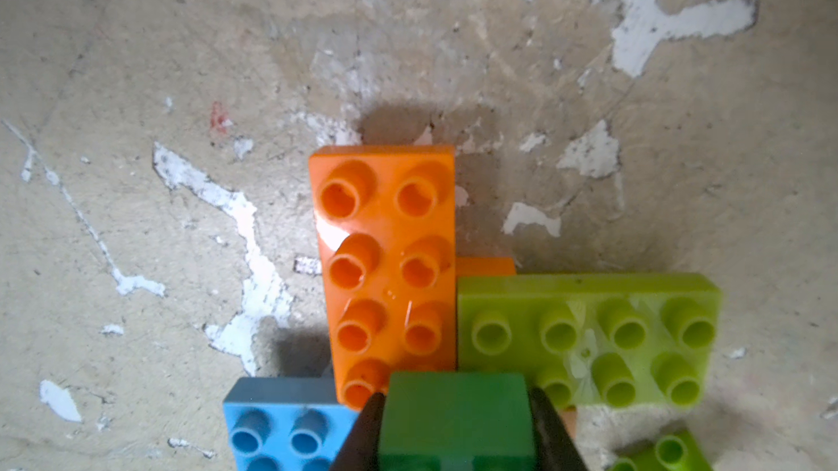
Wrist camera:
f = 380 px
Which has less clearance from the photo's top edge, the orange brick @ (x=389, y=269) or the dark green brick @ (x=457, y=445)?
the orange brick
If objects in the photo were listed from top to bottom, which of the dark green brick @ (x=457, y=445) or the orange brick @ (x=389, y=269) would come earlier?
the orange brick
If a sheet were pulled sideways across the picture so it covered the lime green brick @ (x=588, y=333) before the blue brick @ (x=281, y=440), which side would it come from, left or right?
right
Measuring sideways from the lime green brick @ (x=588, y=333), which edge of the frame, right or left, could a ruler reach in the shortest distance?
right
